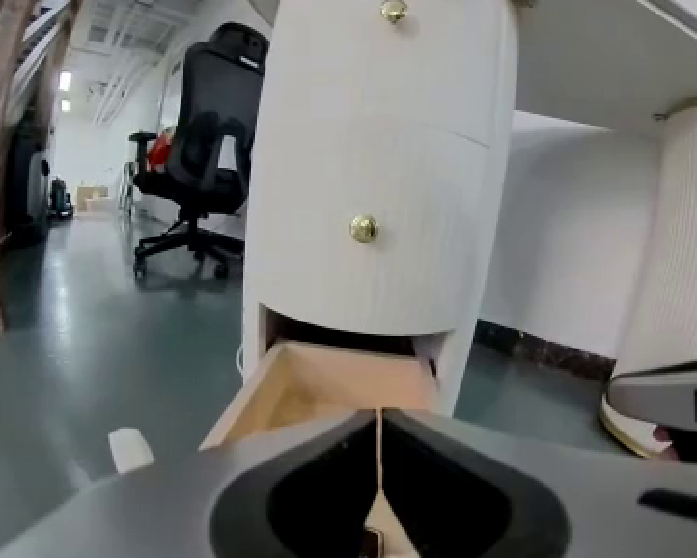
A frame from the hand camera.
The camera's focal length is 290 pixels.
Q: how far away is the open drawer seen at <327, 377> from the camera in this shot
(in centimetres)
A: 42.8 cm
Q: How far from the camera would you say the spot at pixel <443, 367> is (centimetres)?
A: 37.7 cm
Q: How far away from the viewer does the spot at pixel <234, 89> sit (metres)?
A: 1.186 m
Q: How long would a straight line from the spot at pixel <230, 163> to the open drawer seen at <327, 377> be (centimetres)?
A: 123.5 cm
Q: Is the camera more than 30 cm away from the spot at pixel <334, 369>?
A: yes
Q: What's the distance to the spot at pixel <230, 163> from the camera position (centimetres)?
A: 129.5 cm
